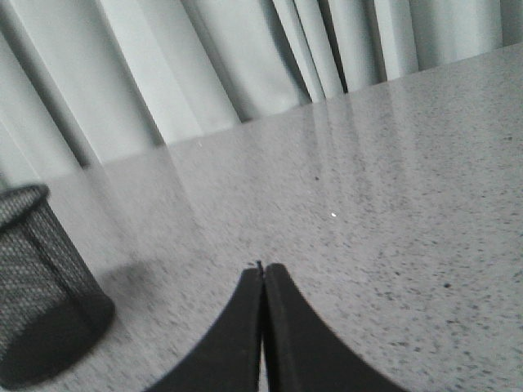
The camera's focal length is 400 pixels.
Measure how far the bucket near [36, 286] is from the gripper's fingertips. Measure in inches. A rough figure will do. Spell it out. seven inches
